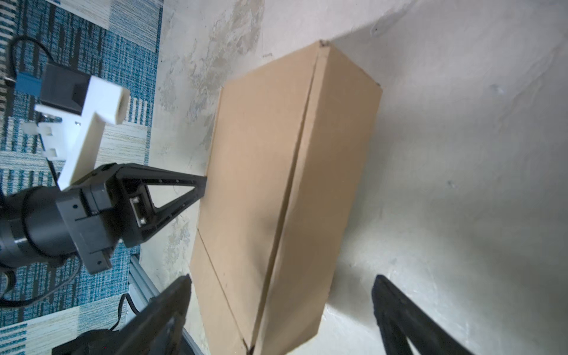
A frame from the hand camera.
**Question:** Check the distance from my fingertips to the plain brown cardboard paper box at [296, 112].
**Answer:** approx. 7.9 cm

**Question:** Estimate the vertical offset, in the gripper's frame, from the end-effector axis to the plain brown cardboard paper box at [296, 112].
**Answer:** up by 6.9 cm

